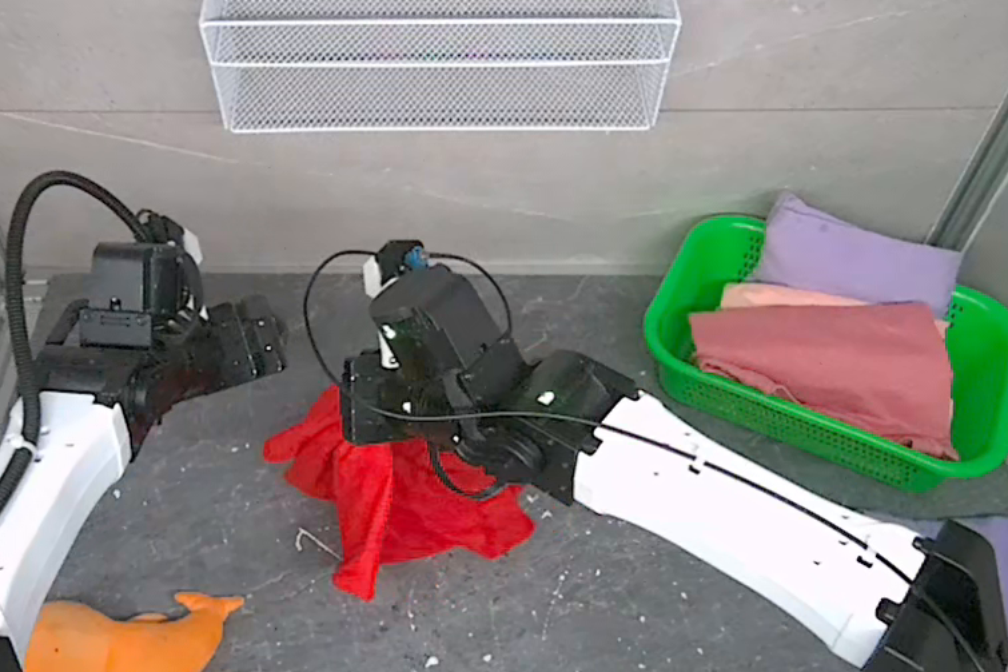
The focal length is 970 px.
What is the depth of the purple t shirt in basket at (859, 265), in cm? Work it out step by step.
Edges: (762, 230), (956, 300)
True span ≈ 22.4 cm
Span in pixels = √((956 - 762)² + (300 - 230)²) = 206 px
Depth = focal length · true span / span in pixels = 970 · 22.4 / 206 = 105.5 cm
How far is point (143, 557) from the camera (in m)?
0.978
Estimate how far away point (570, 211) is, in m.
1.202
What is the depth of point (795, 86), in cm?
106.4
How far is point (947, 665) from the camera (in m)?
0.463
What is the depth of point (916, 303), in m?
1.066
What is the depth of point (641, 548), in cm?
98.8
